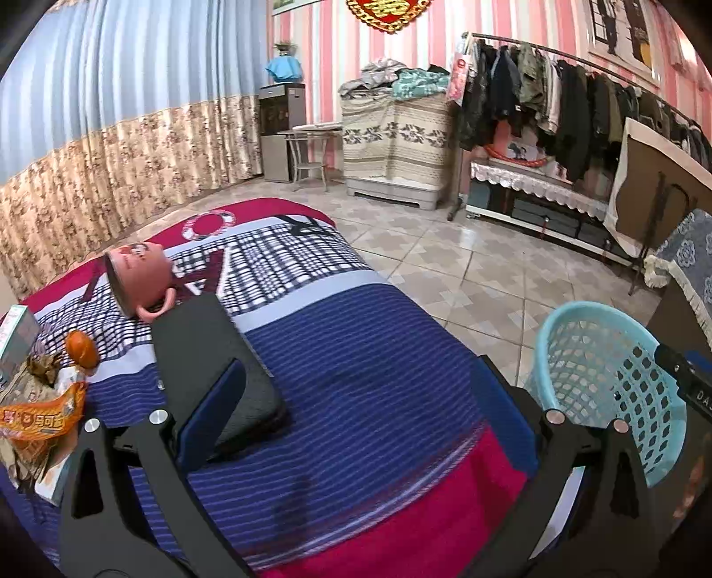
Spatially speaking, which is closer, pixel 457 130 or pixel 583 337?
pixel 583 337

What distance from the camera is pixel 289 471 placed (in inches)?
5.27

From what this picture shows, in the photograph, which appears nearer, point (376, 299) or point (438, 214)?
point (376, 299)

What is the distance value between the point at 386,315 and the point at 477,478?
0.513 ft

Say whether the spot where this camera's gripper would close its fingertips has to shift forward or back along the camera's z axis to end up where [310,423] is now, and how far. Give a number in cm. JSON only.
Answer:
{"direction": "forward", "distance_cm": 3.2}

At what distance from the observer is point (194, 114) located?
180.2 cm

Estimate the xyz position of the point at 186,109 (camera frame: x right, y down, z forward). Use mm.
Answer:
(-1489, -1528, 1715)

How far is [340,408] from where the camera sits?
0.561ft

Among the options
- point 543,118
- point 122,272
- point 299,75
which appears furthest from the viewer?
point 299,75

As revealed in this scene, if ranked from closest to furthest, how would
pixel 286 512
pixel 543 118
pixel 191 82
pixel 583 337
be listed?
pixel 286 512 < pixel 583 337 < pixel 543 118 < pixel 191 82

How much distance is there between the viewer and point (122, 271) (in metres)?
0.196

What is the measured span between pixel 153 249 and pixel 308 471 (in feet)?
0.867

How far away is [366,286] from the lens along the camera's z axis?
0.893ft

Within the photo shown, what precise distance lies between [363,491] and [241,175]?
295.2cm

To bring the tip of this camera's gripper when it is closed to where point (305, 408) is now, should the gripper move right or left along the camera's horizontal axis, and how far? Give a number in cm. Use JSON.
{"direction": "left", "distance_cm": 3.4}

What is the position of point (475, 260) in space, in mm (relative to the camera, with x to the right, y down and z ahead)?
(608, -114, 1311)

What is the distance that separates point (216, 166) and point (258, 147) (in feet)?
1.682

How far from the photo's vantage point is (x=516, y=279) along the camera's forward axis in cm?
117.6

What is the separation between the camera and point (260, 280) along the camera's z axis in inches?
11.07

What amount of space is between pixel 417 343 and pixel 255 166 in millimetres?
2929

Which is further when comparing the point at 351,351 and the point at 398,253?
the point at 398,253

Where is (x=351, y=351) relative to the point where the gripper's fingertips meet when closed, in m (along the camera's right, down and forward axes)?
(-0.003, 0.018, 0.077)

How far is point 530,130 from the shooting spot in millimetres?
1474

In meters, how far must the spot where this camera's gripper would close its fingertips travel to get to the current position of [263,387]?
0.078

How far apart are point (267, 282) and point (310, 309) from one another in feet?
0.216

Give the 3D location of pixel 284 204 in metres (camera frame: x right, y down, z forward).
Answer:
(-0.121, -0.132, 0.439)

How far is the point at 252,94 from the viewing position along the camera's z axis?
7.134 ft
